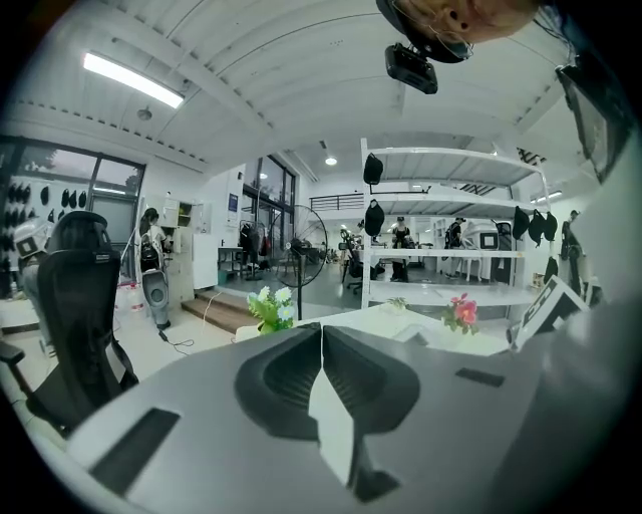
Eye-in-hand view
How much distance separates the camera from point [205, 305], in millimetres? 1997 millimetres
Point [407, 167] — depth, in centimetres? 126.7 centimetres
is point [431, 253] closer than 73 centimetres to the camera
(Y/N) N
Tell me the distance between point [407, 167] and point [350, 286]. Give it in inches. 90.4 inches
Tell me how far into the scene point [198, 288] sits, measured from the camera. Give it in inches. 89.1 inches
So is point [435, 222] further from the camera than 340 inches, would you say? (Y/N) N
